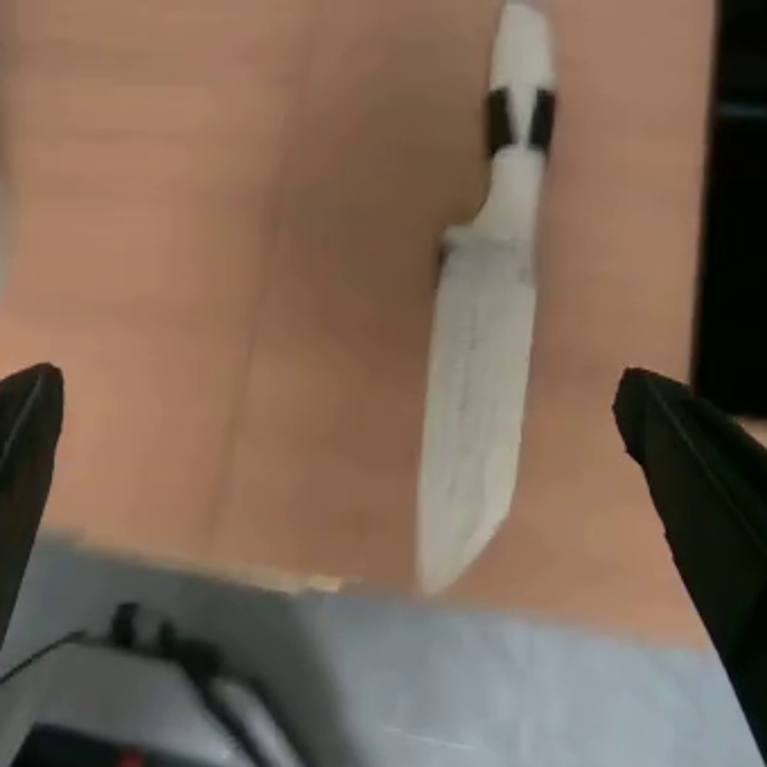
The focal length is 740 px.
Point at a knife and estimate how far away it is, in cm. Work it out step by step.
Position in the image: (486, 278)
Edge pixels: (439, 293), (533, 303)
Size in the image = √((533 − 439)² + (303 − 293)²) = 95 px
Actual size ≈ 4.2 cm
Distance = focal length × actual size ÷ size in the image = 740 × 4.2 ÷ 95 = 32.7 cm
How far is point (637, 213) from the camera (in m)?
0.343
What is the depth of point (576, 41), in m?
0.371
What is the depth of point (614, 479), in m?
0.316
